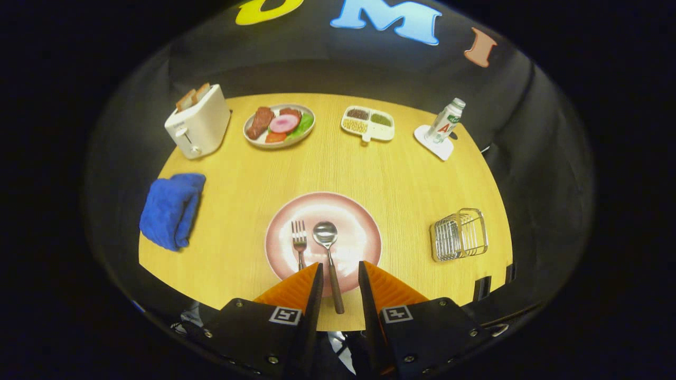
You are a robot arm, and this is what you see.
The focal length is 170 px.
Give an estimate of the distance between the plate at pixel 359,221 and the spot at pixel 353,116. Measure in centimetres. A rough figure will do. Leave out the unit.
38
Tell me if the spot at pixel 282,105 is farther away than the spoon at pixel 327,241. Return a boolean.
true
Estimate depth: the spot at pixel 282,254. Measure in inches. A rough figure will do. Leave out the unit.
10
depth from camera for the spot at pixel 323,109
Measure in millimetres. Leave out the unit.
515
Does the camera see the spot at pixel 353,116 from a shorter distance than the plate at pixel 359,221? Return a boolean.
false
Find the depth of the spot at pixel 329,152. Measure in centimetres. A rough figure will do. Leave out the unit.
41
